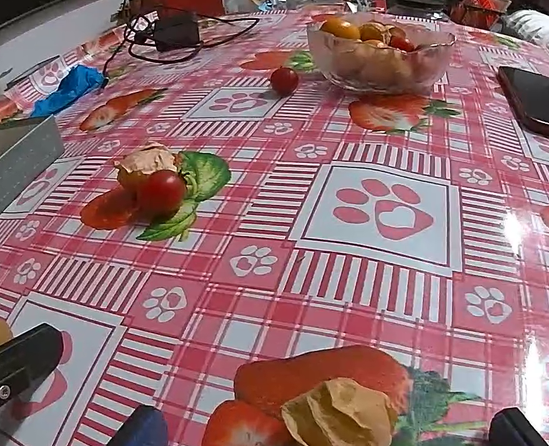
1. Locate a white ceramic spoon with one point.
I can't tell, because I don't see any white ceramic spoon.
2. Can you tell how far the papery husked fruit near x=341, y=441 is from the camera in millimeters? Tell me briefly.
Approximately 80 millimeters.
